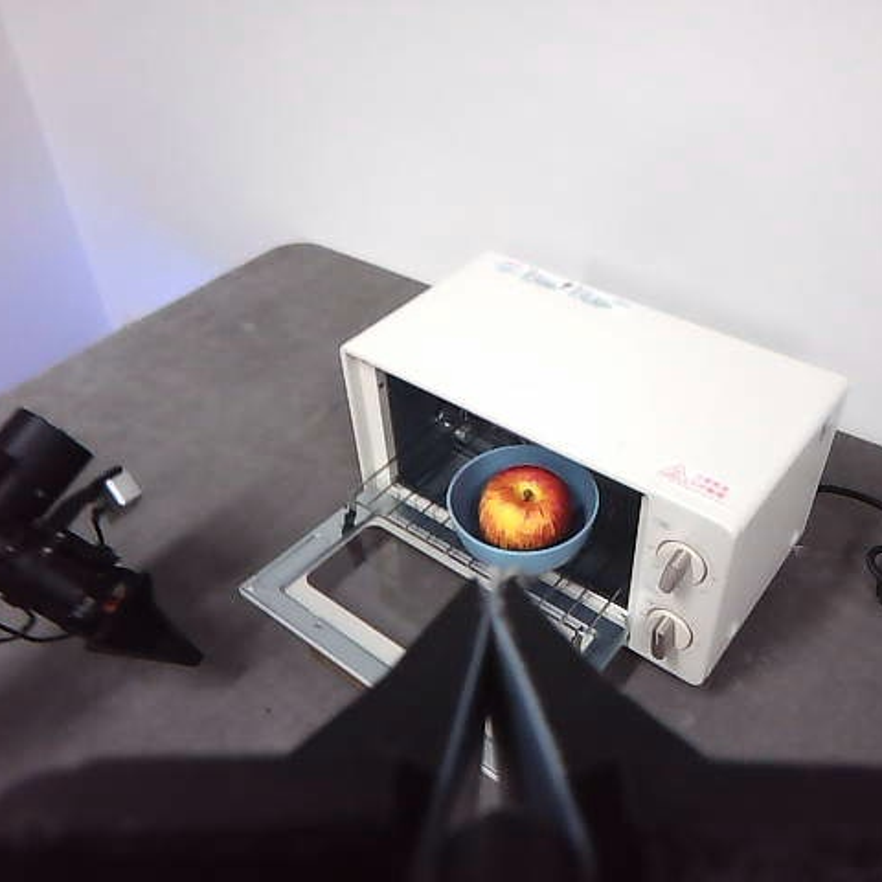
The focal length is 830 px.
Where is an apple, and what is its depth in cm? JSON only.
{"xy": [526, 506], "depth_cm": 62.9}
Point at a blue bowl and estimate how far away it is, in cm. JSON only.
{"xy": [469, 482], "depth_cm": 67.3}
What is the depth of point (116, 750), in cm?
63.8
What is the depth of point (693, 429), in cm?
60.5
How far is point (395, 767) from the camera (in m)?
0.060
